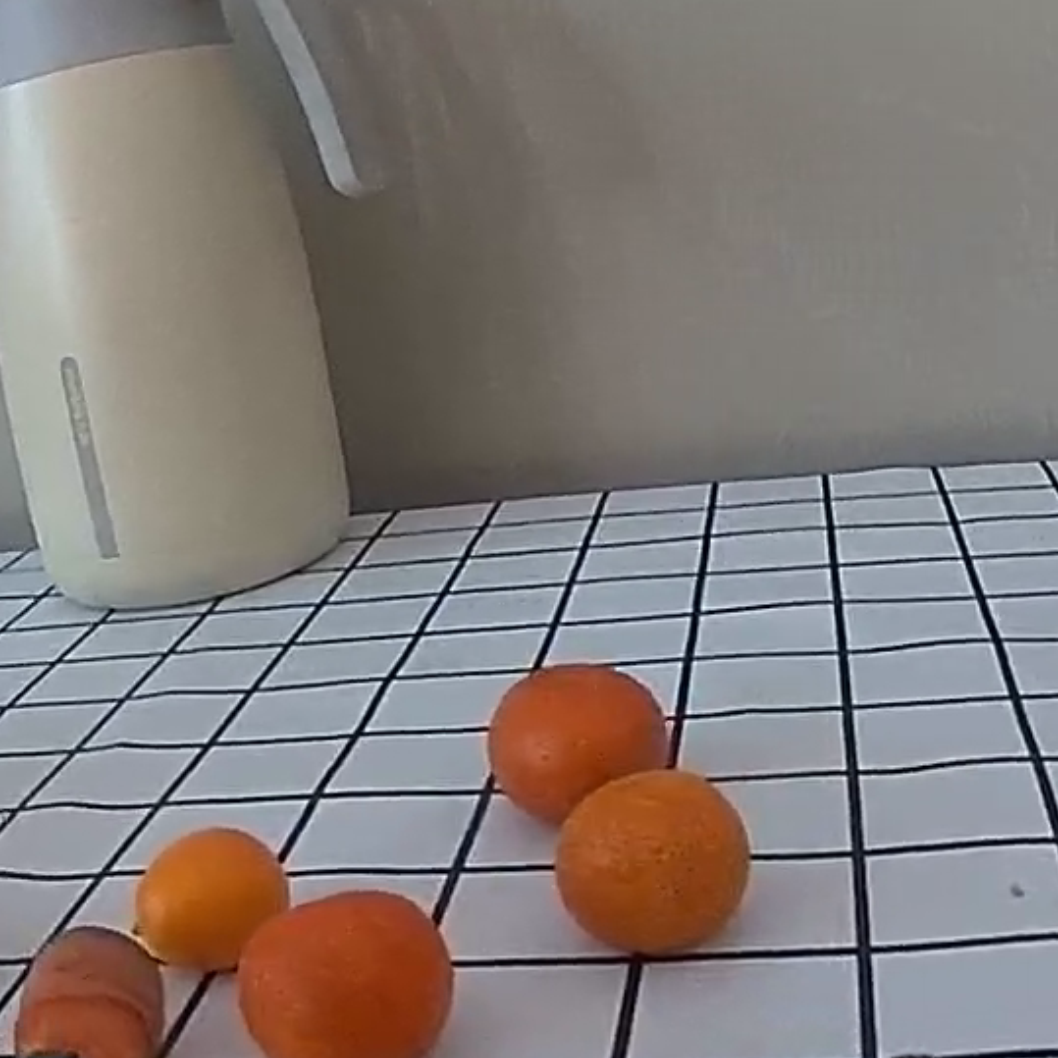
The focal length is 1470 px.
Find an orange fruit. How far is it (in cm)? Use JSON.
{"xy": [346, 976], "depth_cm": 25.9}
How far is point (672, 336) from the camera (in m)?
0.623
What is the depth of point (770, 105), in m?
0.573
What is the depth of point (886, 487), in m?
0.575
